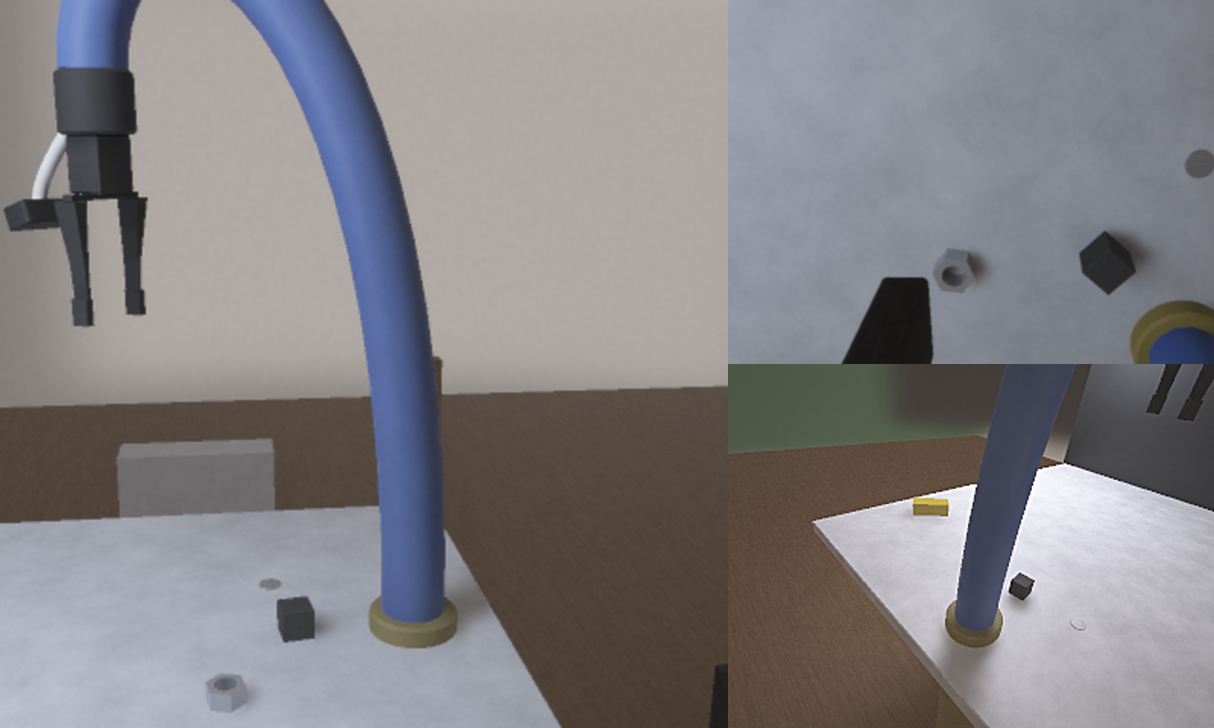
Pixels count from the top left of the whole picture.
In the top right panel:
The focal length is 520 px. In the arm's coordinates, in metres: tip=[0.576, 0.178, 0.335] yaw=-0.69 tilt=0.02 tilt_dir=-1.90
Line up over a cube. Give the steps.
Cube: pixel (1106, 262)
Going straight down, the gripper lands at: (1045, 49)
Gap right in the picture ≈ 0.050 m
Gap up in the picture ≈ -0.167 m
Picture right, in the arm's axes = (cos(yaw), sin(yaw)) = (cos(-0.69), sin(-0.69)) = (0.771, -0.637)
Picture up, in the arm's axes = (-sin(yaw), cos(yaw)) = (0.637, 0.771)
Move = gap right × picture right + gap up × picture up = 0.050 × (0.771, -0.637) + (-0.167) × (0.637, 0.771) = (-0.068, -0.161) m
New position = tip + move = (0.576, 0.178) + (-0.068, -0.161) = (0.508, 0.017) m
Distance to move = √((-0.068)² + (-0.161)²) = 0.175 m
Lined up to begin with (within 0.02 m)? 0.175 ≥ 0.02, so no
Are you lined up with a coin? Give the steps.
Coin: pixel (1200, 164)
Going straight down, the gripper lands at: (1045, 49)
Gap right in the picture ≈ 0.127 m
Gap up in the picture ≈ -0.093 m
Picture right, in the arm's axes = (cos(yaw), sin(yaw)) = (cos(-0.69), sin(-0.69)) = (0.771, -0.637)
Picture up, in the arm's axes = (-sin(yaw), cos(yaw)) = (0.637, 0.771)
Move = gap right × picture right + gap up × picture up = 0.127 × (0.771, -0.637) + (-0.093) × (0.637, 0.771) = (0.039, -0.153) m
New position = tip + move = (0.576, 0.178) + (0.039, -0.153) = (0.615, 0.025) m
Distance to move = √(0.039² + (-0.153)²) = 0.158 m
Lined up (within 0.02 m)? 0.158 ≥ 0.02, so no
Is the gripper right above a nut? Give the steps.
Nut: pixel (955, 280)
Going straight down, the gripper lands at: (1045, 49)
Gap right in the picture ≈ -0.078 m
Gap up in the picture ≈ -0.201 m
Picture right, in the arm's axes = (cos(yaw), sin(yaw)) = (cos(-0.69), sin(-0.69)) = (0.771, -0.637)
Picture up, in the arm's axes = (-sin(yaw), cos(yaw)) = (0.637, 0.771)
Move = gap right × picture right + gap up × picture up = -0.078 × (0.771, -0.637) + (-0.201) × (0.637, 0.771) = (-0.188, -0.105) m
New position = tip + move = (0.576, 0.178) + (-0.188, -0.105) = (0.388, 0.073) m
Distance to move = √((-0.188)² + (-0.105)²) = 0.215 m
Lined up (within 0.02 m)? 0.215 ≥ 0.02, so no
